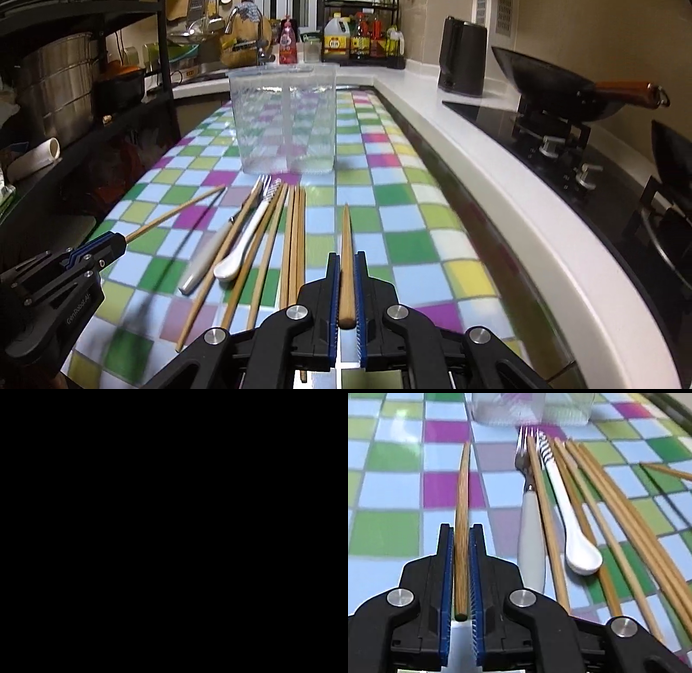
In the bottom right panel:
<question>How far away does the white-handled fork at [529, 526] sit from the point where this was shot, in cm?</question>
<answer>Roughly 23 cm.</answer>
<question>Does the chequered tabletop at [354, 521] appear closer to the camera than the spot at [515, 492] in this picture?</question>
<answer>Yes</answer>
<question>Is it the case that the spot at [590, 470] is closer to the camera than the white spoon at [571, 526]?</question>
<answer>No</answer>
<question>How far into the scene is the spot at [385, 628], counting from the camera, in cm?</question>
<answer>That's 7 cm.</answer>
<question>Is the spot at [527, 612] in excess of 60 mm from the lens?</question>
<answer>Yes</answer>
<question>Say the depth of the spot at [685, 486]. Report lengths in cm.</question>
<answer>30 cm from the camera.</answer>
